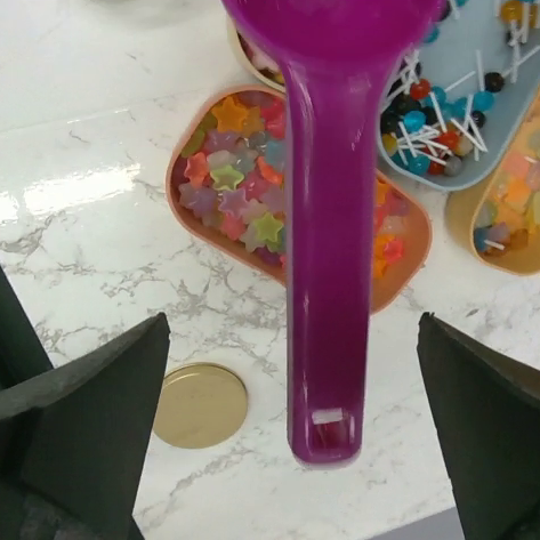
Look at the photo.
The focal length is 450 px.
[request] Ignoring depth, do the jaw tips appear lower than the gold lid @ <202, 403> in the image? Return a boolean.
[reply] False.
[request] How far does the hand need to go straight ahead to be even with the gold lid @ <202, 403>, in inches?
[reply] Still 3 in.
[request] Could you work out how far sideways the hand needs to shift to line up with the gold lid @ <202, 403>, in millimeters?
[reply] 79 mm to the left, more or less.
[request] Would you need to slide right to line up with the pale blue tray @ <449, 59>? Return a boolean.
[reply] True
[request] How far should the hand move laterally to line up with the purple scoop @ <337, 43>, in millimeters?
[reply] Around 10 mm to the right.
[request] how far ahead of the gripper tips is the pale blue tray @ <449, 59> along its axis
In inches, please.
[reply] Around 9 in to go.
